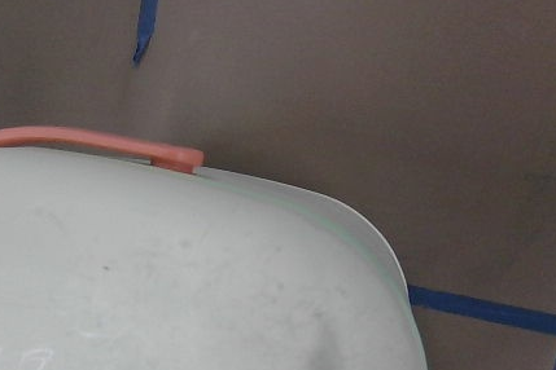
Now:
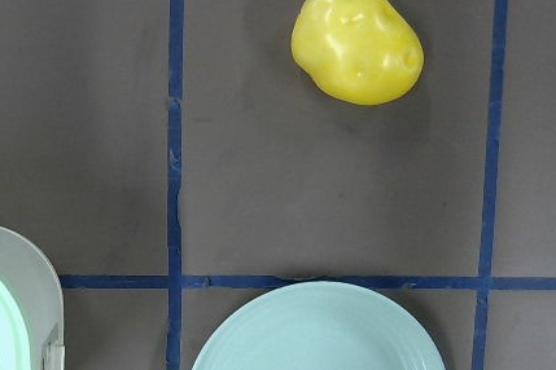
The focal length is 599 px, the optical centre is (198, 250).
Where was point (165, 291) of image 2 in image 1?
[555, 340]
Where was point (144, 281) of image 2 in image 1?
[525, 318]
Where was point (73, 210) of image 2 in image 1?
[437, 194]
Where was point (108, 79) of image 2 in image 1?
[540, 2]
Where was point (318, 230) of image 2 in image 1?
out of view
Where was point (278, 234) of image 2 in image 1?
out of view
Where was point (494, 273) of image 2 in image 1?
out of view
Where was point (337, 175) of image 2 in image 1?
out of view
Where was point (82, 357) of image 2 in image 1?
out of view
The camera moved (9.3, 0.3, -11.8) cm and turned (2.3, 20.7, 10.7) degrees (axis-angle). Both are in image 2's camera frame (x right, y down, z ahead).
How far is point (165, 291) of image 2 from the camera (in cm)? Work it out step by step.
Match in image 1: (555, 340)
Lens distortion: small
Corrected for the turn = (555, 340) rotated by (-2.3, -20.7, -10.7) degrees = (317, 311)
Parallax in x = 317 - 165 = 152 px
Pixels from centre = 317 - 198 = 119 px
Depth = (focal length * move right - pixels from centre * move ahead) / parallax = (599 * 9.3 - 119 * (-11.8)) / 152 = (5570.7 - (-1404.2)) / 152 = 6974.9 / 152 = 45.9 cm
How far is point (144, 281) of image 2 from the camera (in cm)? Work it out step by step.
Match in image 1: (525, 318)
Lens distortion: small
Corrected for the turn = (525, 318) rotated by (-2.3, -20.7, -10.7) degrees = (291, 297)
Parallax in x = 291 - 144 = 147 px
Pixels from centre = 291 - 198 = 93 px
Depth = (focal length * move right - pixels from centre * move ahead) / parallax = (599 * 9.3 - 93 * (-11.8)) / 147 = (5570.7 - (-1097.4)) / 147 = 6668.1 / 147 = 45.4 cm
